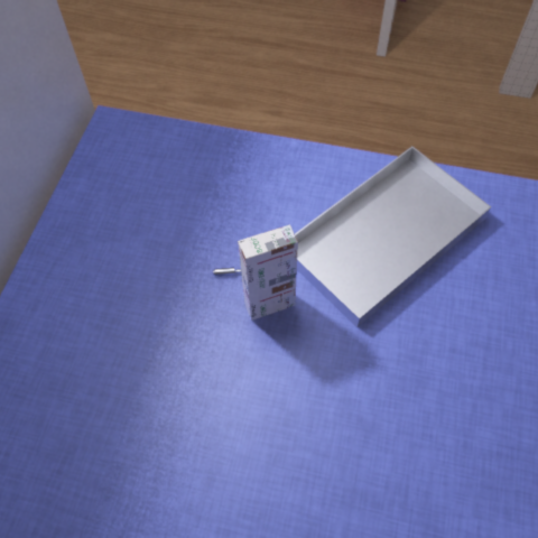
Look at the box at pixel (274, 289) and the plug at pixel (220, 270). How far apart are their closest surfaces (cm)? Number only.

4.4

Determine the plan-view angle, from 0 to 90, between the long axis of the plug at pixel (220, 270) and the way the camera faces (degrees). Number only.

88

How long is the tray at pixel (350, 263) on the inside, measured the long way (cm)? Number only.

25.6

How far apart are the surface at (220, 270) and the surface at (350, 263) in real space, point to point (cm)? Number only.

17.9

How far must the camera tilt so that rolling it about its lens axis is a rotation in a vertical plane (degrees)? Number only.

60

